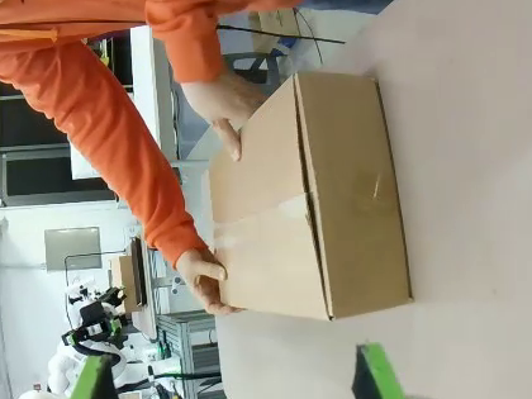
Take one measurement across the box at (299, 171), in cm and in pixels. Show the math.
Physical span ~ 23.9 cm
Opposite edges: (286, 81), (320, 316)
Span in the image = sqrt((320 - 286)**2 + (316 - 81)**2) = 237 px
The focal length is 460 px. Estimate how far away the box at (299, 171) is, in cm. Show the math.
Depth = focal length * physical span / span in the image = 460 * 23.9 / 237 = 46.4 cm
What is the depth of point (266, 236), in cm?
52.6
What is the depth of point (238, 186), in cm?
59.9
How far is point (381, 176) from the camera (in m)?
0.45
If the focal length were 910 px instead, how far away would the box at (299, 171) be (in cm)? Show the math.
Depth = focal length * physical span / span in the image = 910 * 23.9 / 237 = 91.8 cm
